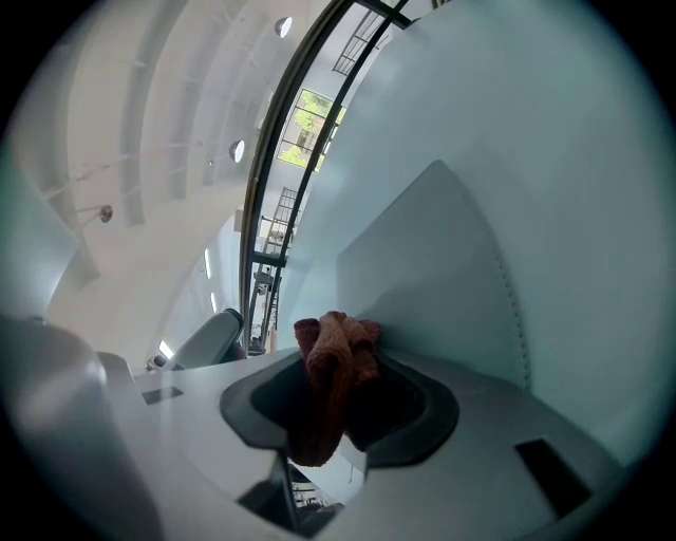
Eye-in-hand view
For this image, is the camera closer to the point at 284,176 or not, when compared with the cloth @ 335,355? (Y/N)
N
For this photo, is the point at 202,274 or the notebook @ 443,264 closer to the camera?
Looks like the notebook @ 443,264.
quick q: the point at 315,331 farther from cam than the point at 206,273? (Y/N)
N
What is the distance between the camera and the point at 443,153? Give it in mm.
Estimated at 93mm.
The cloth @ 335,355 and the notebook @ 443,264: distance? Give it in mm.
Around 73mm.
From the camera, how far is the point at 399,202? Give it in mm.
That's 114mm.
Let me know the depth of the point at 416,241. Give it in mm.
About 96mm.
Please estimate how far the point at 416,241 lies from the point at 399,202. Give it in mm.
Looks like 39mm.
